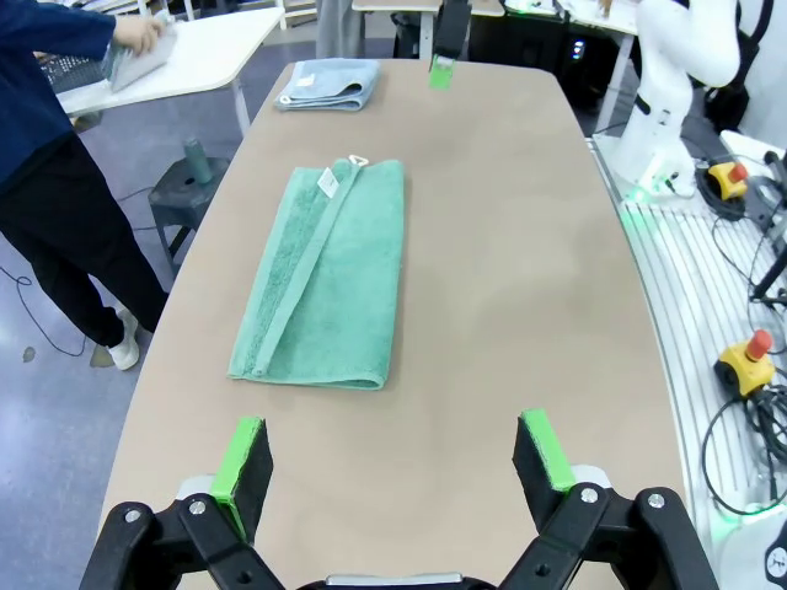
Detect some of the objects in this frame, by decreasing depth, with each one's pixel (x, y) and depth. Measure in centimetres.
1. black computer tower: [582, 59]; 194.1 cm
2. gray stool: [177, 198]; 132.6 cm
3. blue folded cloth: [337, 84]; 77.9 cm
4. green towel: [321, 307]; 50.0 cm

